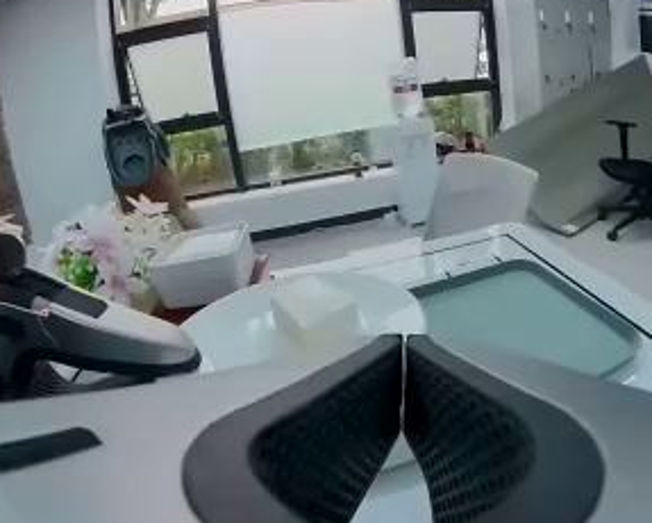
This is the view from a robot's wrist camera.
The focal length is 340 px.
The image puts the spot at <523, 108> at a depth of 2.48 m.
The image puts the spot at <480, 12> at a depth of 2.51 m.
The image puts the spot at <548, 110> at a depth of 2.17 m.
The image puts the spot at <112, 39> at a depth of 2.48 m.
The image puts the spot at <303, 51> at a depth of 2.66 m.
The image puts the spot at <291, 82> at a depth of 2.78 m.
